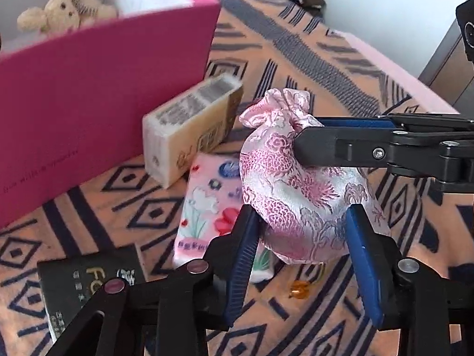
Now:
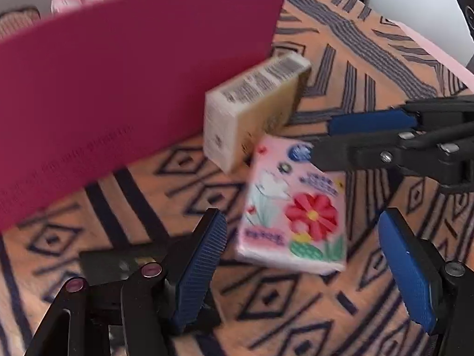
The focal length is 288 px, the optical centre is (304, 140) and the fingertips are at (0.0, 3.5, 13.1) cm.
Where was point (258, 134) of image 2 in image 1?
[192, 153]
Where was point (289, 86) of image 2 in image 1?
[219, 107]
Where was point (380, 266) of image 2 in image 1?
[312, 273]
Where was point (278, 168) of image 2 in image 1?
[209, 184]
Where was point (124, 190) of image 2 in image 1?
[76, 206]
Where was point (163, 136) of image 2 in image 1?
[109, 155]
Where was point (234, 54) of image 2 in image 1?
[170, 79]
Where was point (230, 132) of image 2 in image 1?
[164, 152]
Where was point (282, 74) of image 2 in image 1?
[214, 96]
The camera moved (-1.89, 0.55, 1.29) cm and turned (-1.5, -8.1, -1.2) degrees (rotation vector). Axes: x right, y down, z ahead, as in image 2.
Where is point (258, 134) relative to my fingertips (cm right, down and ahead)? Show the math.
In image 1: (192, 153)
Lens distortion: too large to triangulate
Estimated depth ≈ 17.2 cm
Right of the camera = (x - centre x) * depth / focal length = (258 - 304) * 17.2 / 288 = -2.7 cm
Down from the camera = (y - centre y) * depth / focal length = (134 - 140) * 17.2 / 288 = -0.4 cm
From the fingertips = (right, down, depth) - fingertips = (-2.7, -0.4, 17.2) - (0.0, 3.5, 13.1) = (-2.7, -3.9, 4.1) cm
Is that point where the fingertips would close? no
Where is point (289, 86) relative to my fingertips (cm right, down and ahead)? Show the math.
In image 1: (219, 107)
Lens distortion: too large to triangulate
Estimated depth ≈ 17.1 cm
Right of the camera = (x - centre x) * depth / focal length = (289 - 304) * 17.1 / 288 = -0.9 cm
Down from the camera = (y - centre y) * depth / focal length = (86 - 140) * 17.1 / 288 = -3.2 cm
From the fingertips = (right, down, depth) - fingertips = (-0.9, -3.2, 17.1) - (0.0, 3.5, 13.1) = (-0.9, -6.7, 4.0) cm
Is that point where the fingertips would close? no
